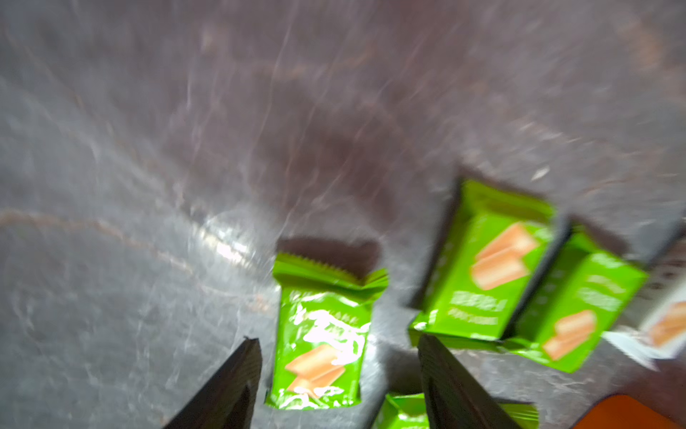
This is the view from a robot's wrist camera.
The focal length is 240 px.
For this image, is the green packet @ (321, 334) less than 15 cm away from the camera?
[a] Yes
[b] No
a
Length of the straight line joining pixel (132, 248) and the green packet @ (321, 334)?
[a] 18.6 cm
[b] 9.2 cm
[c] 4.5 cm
b
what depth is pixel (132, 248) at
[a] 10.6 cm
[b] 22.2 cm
a
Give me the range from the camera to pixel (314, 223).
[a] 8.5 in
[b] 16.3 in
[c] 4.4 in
c
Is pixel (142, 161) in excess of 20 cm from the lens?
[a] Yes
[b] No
b
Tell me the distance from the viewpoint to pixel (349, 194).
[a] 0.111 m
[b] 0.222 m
a
